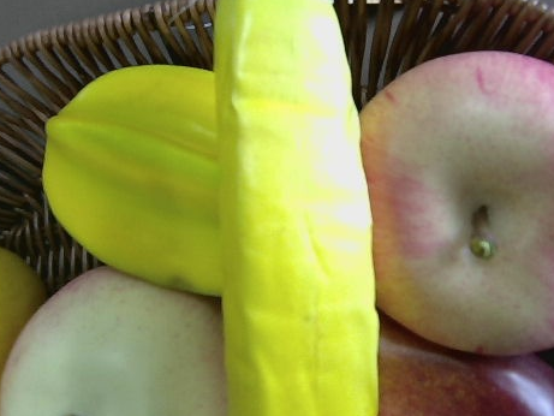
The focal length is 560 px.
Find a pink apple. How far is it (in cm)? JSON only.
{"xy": [508, 186], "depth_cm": 13.3}
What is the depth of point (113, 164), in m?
0.17
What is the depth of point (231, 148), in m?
0.13
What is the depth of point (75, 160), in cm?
17.7
